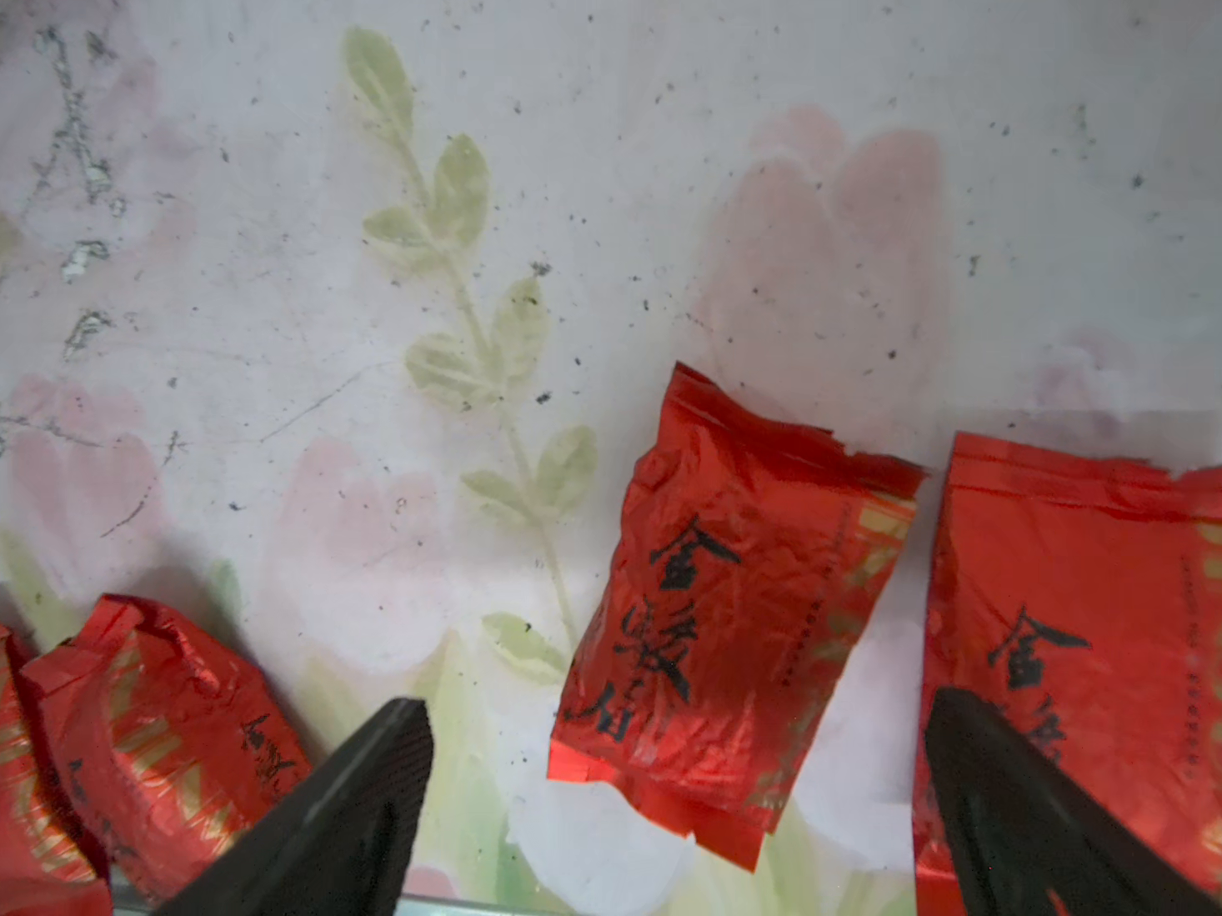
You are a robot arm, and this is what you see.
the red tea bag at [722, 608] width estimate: 0.050 meters
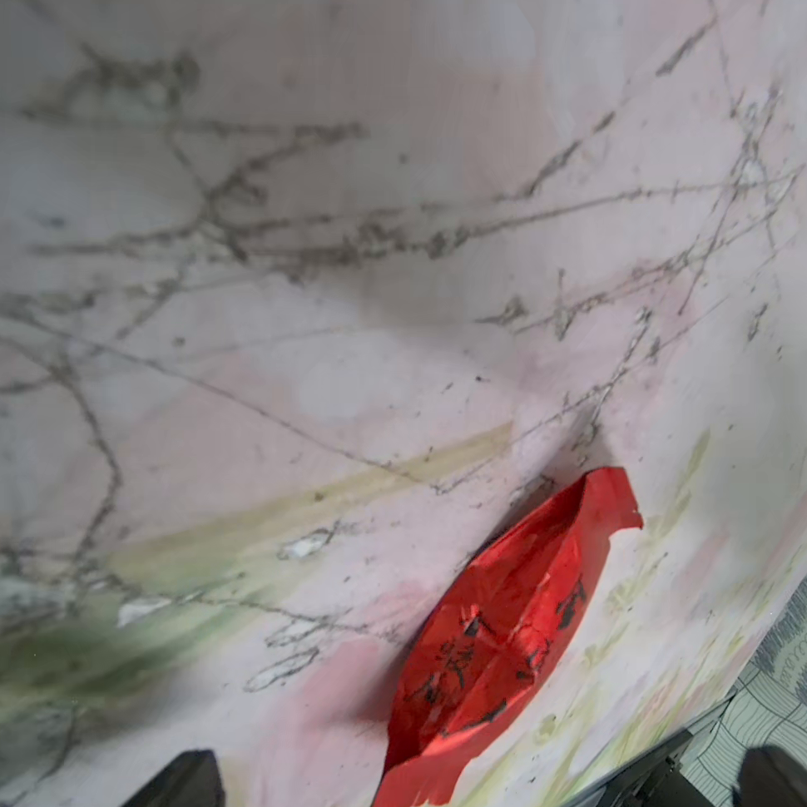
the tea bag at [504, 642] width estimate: 0.035 meters
